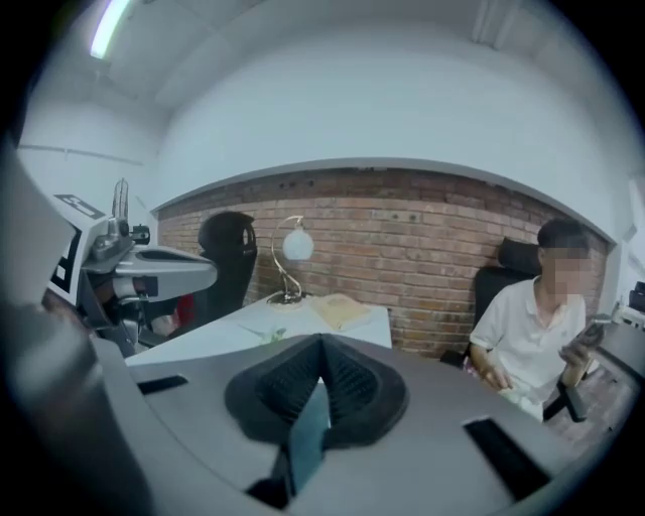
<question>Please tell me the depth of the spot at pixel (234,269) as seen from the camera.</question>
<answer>597mm.</answer>
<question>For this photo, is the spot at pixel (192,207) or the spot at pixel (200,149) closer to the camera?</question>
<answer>The spot at pixel (200,149).</answer>
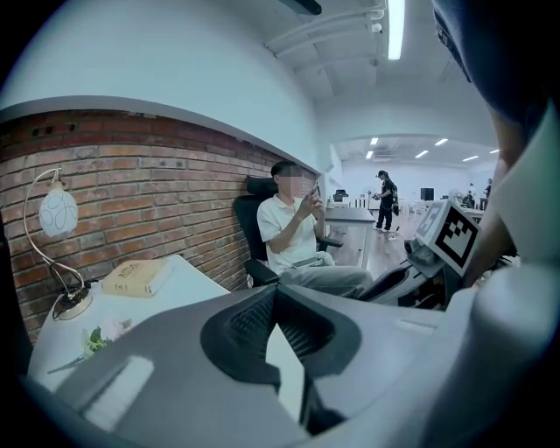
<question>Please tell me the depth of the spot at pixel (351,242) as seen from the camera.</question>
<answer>2778mm.</answer>
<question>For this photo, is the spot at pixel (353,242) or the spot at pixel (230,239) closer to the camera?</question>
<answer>The spot at pixel (230,239).</answer>
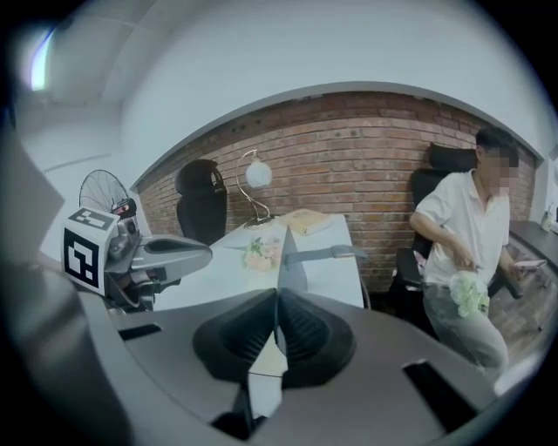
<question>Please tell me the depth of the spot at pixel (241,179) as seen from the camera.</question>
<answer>873mm.</answer>
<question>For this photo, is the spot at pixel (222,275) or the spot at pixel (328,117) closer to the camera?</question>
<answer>The spot at pixel (222,275).</answer>
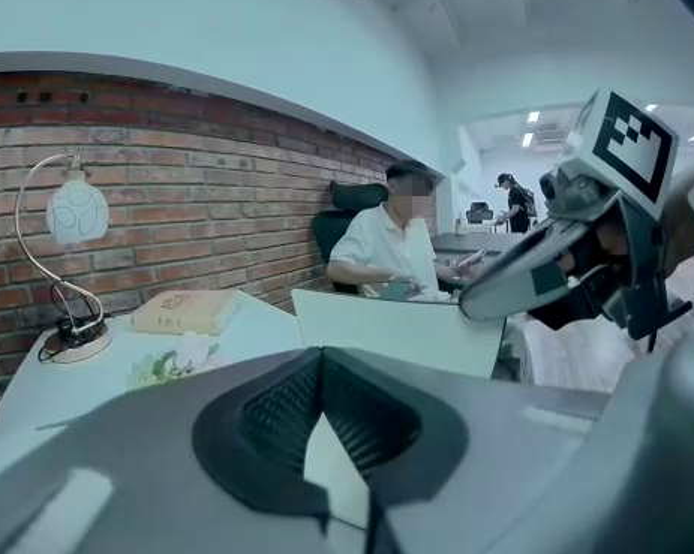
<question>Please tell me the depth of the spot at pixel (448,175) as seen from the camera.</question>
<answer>2510mm.</answer>
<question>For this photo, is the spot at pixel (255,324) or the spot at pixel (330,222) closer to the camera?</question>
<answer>The spot at pixel (255,324).</answer>
